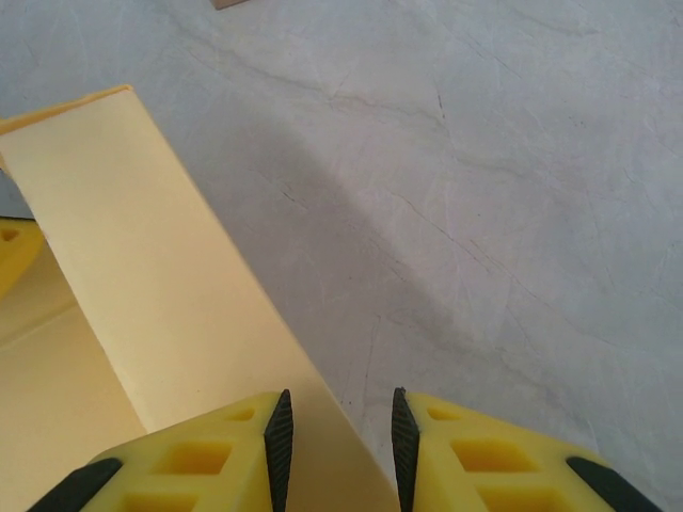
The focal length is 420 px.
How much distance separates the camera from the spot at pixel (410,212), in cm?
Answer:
Roughly 23.1cm.
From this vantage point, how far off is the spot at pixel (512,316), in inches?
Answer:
Around 8.5in.
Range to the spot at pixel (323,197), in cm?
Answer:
The spot at pixel (323,197) sits about 23.0cm away.
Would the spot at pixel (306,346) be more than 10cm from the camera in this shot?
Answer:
Yep.
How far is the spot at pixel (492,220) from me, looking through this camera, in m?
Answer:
0.234m.
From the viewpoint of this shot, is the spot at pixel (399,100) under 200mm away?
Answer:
Nope.
